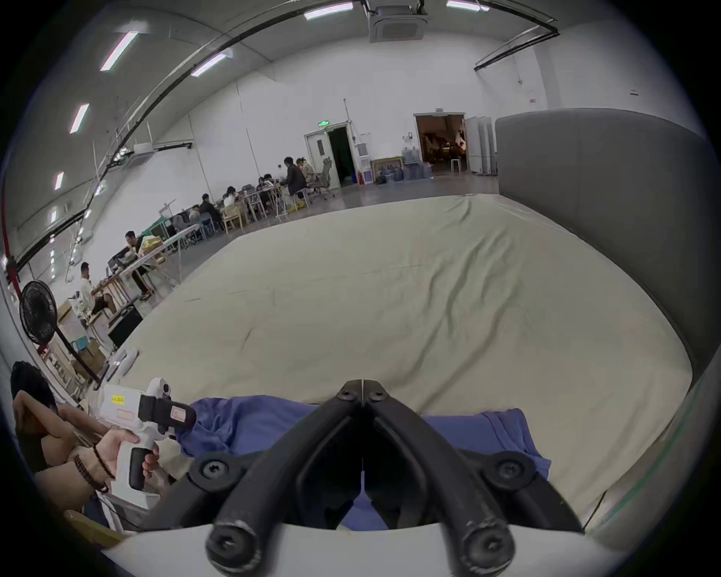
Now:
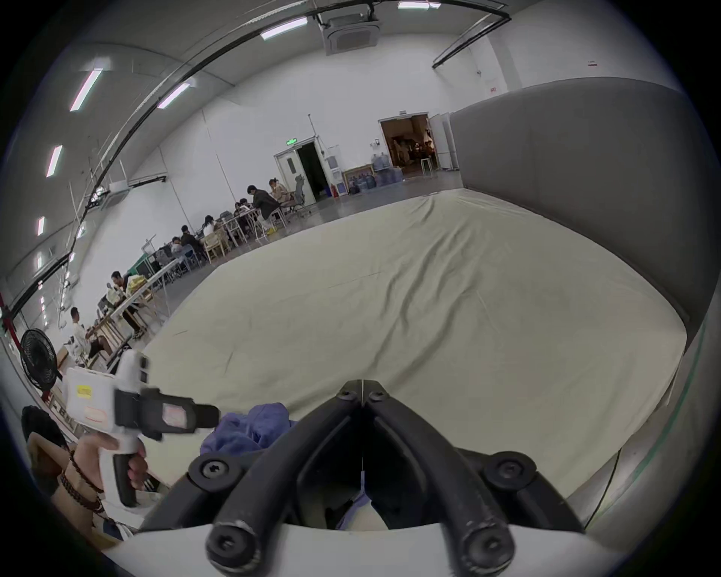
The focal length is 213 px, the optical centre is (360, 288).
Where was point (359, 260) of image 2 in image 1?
[396, 250]
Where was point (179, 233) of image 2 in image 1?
[199, 201]
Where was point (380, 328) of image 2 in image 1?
[423, 324]
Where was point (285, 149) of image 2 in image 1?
[316, 130]
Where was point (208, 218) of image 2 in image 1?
[231, 189]
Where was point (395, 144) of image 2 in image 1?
[427, 140]
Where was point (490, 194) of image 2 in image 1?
[526, 205]
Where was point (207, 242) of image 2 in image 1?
[226, 213]
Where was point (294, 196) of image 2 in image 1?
[319, 178]
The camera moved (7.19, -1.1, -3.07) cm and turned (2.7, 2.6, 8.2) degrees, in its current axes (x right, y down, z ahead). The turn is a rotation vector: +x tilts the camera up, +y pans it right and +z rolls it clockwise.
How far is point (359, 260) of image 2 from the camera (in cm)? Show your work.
Match in image 1: (396, 250)
Lens distortion: small
Corrected for the turn = (396, 250) rotated by (-2.7, -2.6, -8.2) degrees = (381, 256)
Disparity in x = 381 - 359 = 22 px
Pixels from centre = 381 - 360 = 21 px
Depth = (focal length * move right - pixels from centre * move ahead) / disparity = (213 * 7.19 - 21 * (-3.07)) / 22 = (1531.47 - (-64.47)) / 22 = 1595.94 / 22 = 72.5 cm
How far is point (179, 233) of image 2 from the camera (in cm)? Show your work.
Match in image 1: (199, 201)
Lens distortion: too large to triangulate
Depth ≈ 654.6 cm
